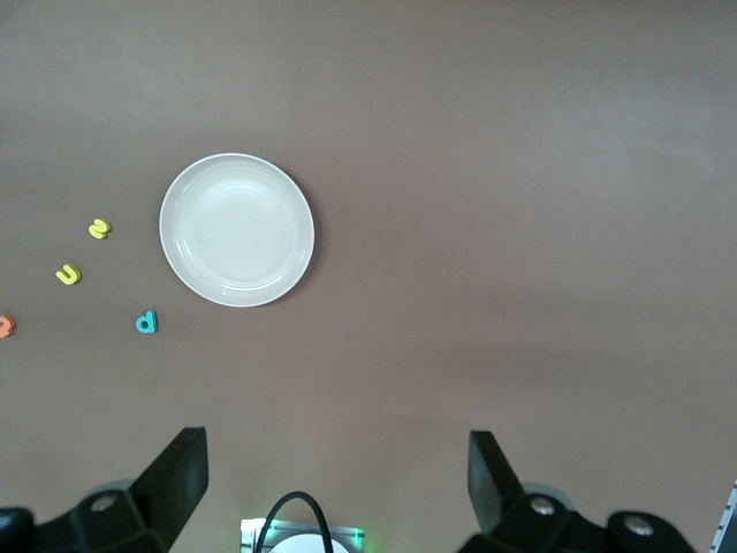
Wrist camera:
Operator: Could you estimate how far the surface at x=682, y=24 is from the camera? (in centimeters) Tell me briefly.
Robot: Its depth is about 54.4 centimeters.
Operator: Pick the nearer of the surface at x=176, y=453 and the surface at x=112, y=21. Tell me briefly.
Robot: The closer one is the surface at x=176, y=453.
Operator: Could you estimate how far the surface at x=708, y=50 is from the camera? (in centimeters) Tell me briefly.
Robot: It's roughly 55.1 centimeters from the lens.
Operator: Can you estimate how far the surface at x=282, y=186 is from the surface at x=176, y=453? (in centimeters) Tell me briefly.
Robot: I'd say 47.7 centimeters.
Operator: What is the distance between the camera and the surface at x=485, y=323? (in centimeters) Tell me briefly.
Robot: It's about 63.1 centimeters away.
